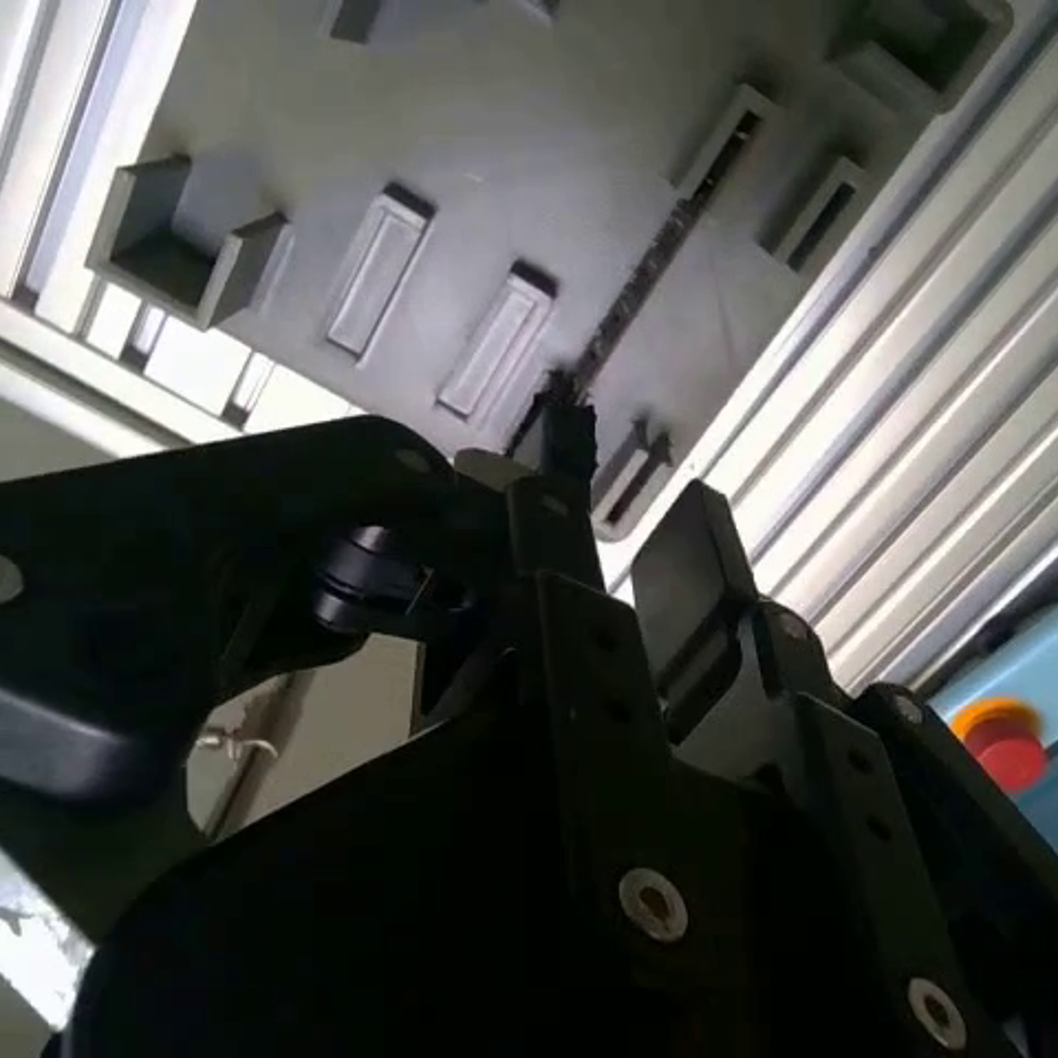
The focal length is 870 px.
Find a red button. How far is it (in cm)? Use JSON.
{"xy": [1003, 743], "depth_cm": 33.1}
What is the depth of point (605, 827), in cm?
6.8
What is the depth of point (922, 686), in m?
0.377
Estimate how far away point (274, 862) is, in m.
0.061
